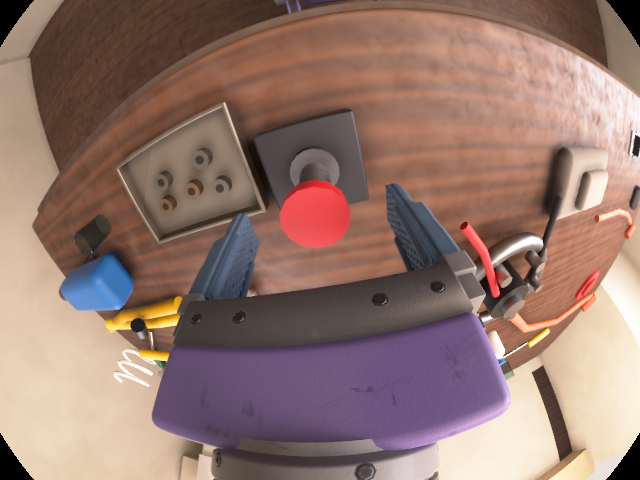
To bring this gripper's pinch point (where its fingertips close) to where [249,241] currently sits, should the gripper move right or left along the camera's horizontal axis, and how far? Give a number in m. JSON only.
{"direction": "left", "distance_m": 0.046}

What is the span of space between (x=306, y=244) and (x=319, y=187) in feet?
0.15

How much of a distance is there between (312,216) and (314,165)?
0.243 ft

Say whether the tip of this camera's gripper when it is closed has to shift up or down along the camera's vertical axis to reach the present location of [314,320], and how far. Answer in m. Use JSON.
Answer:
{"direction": "down", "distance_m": 0.039}

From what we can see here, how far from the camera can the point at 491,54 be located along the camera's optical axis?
16.5 cm

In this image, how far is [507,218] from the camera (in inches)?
12.77

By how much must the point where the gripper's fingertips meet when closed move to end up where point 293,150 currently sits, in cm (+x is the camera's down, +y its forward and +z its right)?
(-7.8, 7.2, -2.7)

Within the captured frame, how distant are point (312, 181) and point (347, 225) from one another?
0.04 metres

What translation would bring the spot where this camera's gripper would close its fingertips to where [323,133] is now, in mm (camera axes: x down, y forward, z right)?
(-93, 62, 5)

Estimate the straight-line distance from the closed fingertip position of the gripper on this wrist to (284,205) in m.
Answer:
0.02

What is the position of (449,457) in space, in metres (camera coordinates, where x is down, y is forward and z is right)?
(1.965, 1.095, 1.170)

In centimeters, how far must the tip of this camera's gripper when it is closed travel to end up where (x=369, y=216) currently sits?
18.4

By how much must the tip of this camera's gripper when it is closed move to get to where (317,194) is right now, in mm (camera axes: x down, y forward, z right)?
(-12, -13, 0)

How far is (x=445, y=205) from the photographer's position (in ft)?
1.02

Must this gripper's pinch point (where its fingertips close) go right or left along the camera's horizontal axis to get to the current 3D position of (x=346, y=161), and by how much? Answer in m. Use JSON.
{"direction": "right", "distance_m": 0.030}

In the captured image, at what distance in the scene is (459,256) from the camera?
0.07 m

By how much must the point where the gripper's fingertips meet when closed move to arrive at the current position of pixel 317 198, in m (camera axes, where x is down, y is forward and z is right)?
(-0.009, -0.012, 0.000)

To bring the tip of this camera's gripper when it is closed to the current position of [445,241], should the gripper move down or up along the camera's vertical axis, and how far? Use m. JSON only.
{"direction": "down", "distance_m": 0.018}

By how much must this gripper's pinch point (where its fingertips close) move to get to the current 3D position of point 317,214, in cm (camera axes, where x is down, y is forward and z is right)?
(0.0, -0.5, 0.0)

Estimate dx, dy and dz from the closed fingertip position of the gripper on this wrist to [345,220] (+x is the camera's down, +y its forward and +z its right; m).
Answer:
(0.004, -0.001, 0.019)
